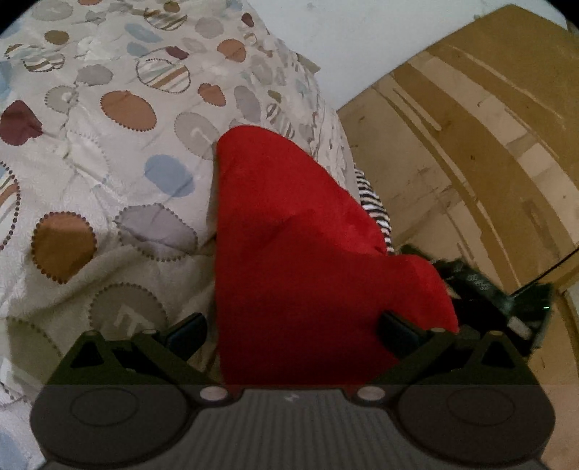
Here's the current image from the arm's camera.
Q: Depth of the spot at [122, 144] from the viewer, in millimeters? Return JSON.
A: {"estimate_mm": 177}
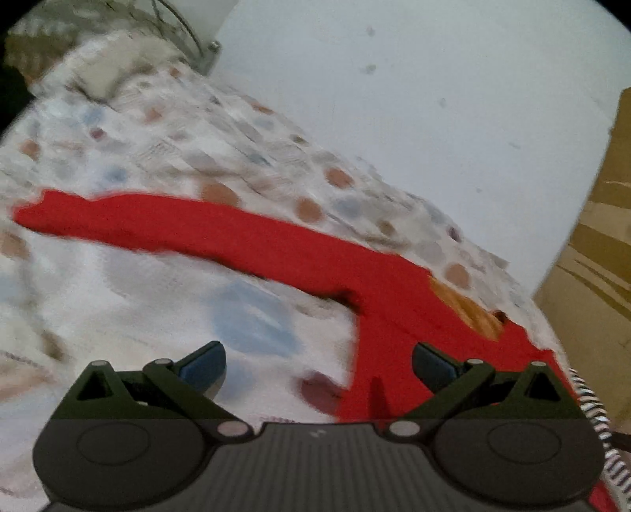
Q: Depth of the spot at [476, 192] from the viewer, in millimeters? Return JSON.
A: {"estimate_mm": 1275}
